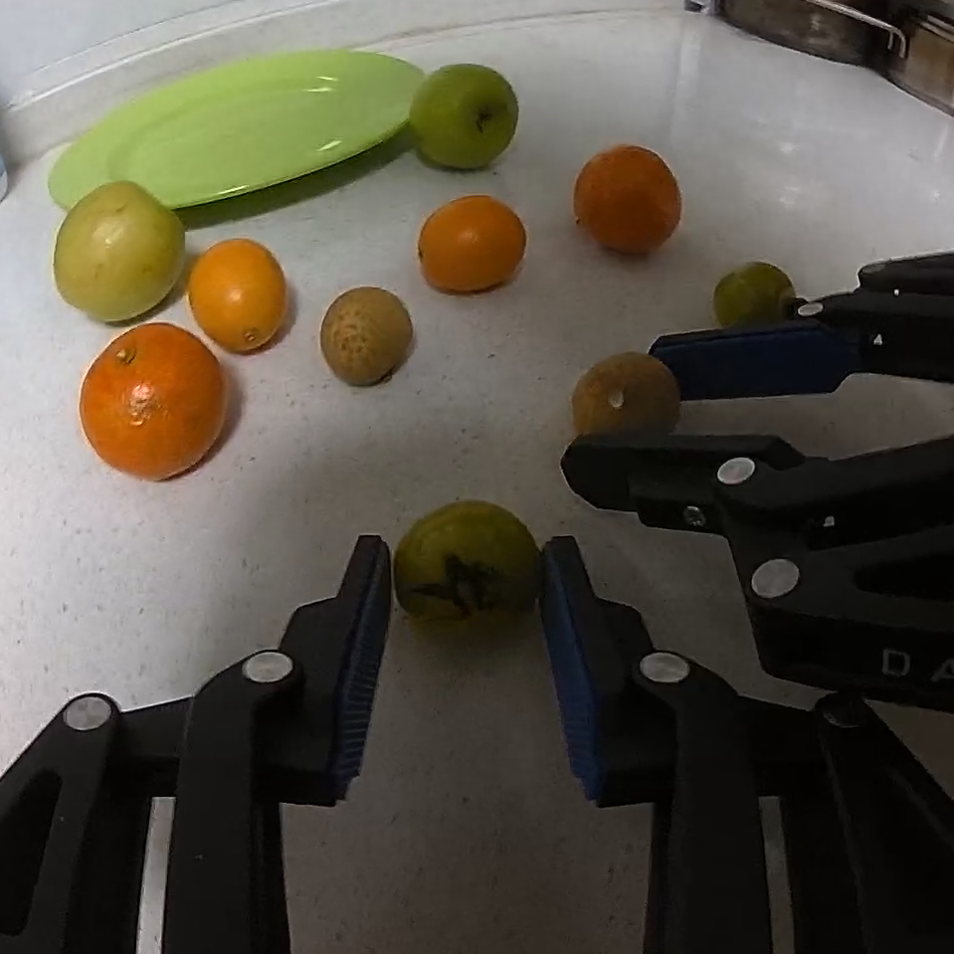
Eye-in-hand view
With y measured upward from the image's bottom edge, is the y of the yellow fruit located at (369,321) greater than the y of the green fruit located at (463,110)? no
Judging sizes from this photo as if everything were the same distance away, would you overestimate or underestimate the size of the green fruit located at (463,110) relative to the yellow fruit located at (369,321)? underestimate
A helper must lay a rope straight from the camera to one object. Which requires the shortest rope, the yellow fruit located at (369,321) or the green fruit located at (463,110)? the yellow fruit
